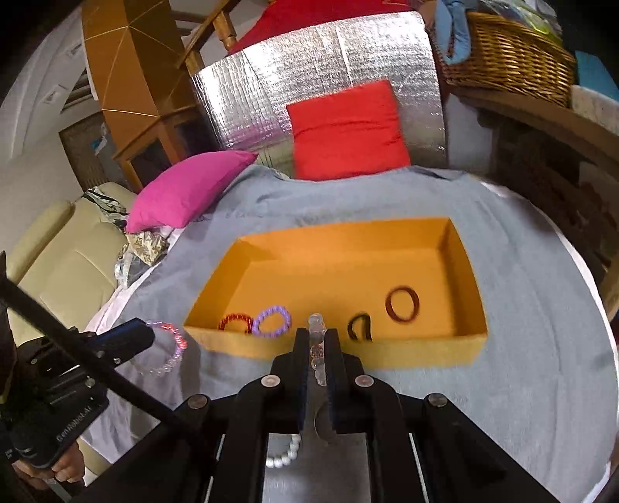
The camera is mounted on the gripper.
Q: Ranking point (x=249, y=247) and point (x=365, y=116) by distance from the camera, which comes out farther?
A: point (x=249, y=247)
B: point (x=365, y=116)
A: B
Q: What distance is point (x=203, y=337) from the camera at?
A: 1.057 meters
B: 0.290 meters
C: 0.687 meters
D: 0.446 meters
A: B
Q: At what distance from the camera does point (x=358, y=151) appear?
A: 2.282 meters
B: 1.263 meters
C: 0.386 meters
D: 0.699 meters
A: D
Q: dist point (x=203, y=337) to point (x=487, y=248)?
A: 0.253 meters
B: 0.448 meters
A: B
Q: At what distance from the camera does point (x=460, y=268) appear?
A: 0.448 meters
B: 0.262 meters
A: B
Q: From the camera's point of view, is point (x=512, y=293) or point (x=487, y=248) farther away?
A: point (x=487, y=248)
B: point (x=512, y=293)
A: A
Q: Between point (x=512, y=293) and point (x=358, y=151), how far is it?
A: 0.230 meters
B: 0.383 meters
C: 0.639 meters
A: C
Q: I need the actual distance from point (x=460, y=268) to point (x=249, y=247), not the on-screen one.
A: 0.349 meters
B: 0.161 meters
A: A
